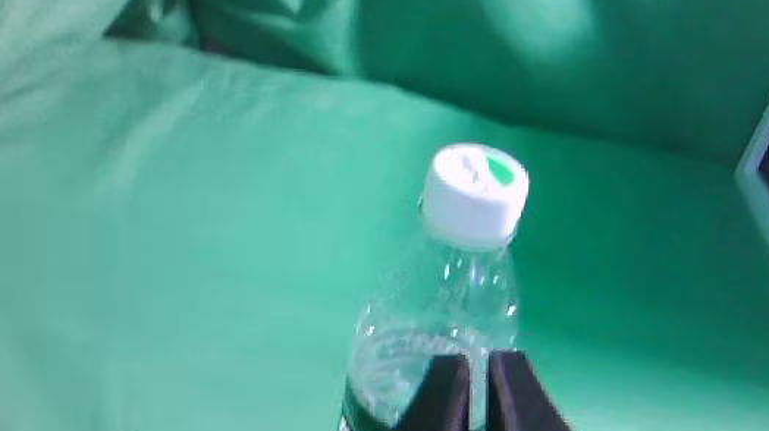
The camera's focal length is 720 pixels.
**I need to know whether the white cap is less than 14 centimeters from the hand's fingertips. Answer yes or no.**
yes

